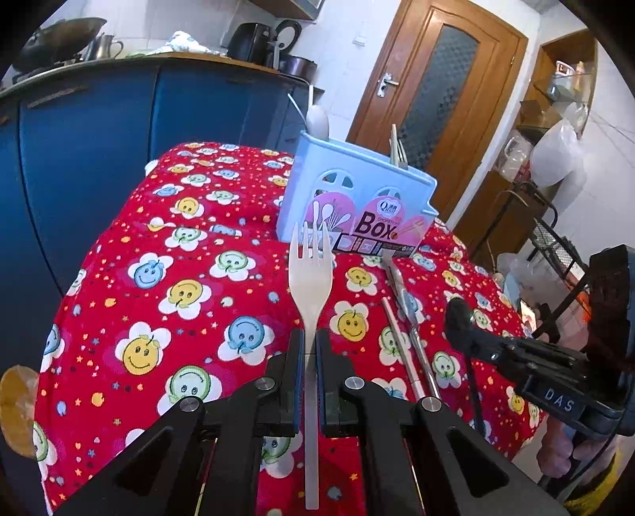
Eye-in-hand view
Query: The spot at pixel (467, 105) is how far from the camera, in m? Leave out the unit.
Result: 1.027
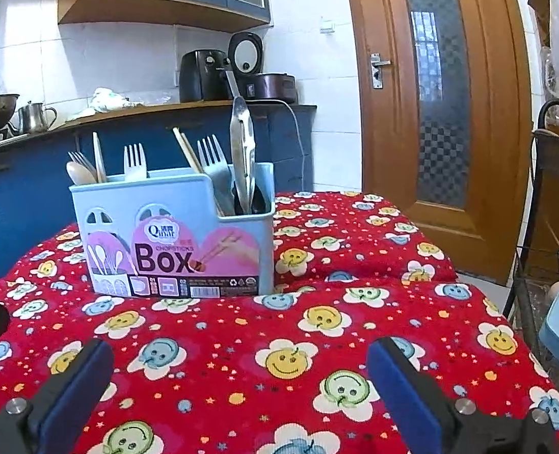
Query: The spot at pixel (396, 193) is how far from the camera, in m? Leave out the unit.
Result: 1.488
